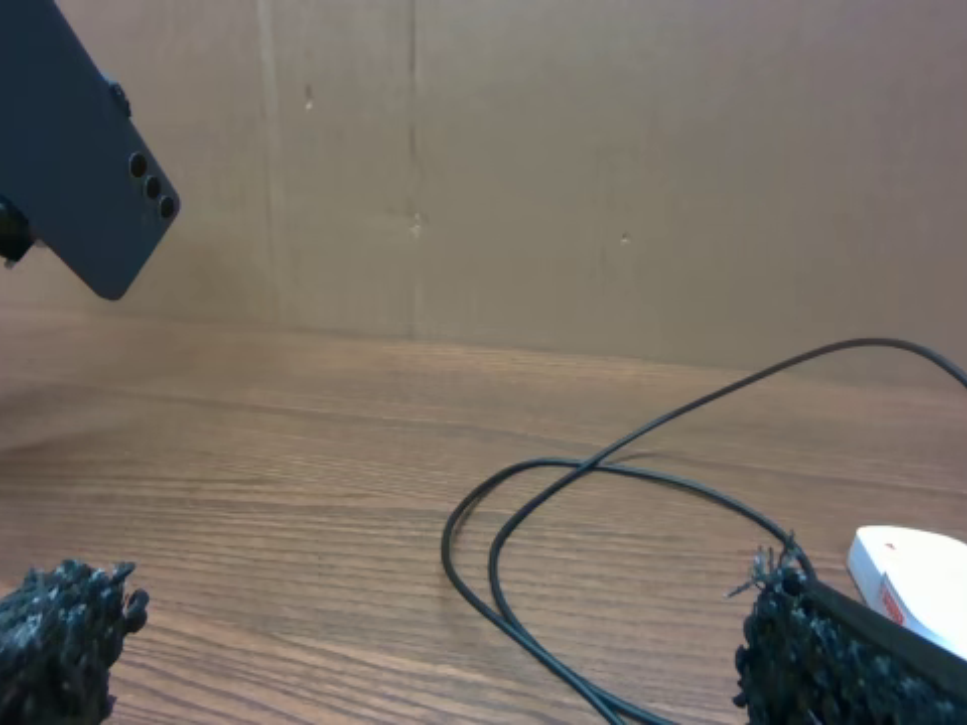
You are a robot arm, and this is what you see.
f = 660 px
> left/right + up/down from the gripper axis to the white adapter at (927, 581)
right by 8.5 in, down by 5.4 in
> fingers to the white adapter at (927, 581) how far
11.7 in
